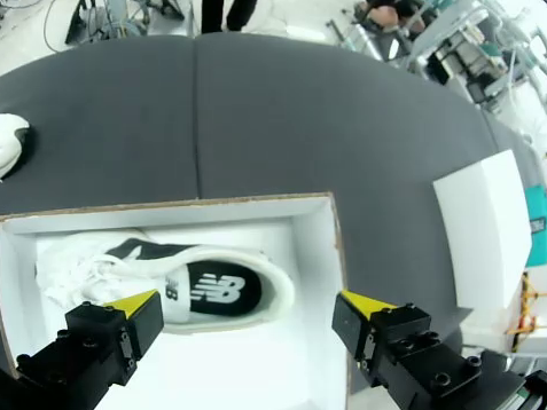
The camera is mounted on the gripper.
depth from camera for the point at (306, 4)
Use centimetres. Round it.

167 centimetres.

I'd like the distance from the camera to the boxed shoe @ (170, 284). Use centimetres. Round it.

19 centimetres.

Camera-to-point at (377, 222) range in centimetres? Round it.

38 centimetres.

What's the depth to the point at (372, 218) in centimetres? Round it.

38 centimetres.

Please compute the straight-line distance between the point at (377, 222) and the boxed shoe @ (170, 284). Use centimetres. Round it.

33 centimetres.

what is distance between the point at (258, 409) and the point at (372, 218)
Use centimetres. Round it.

34 centimetres.

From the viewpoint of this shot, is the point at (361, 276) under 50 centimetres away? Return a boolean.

True

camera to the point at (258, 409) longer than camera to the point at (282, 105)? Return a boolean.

False

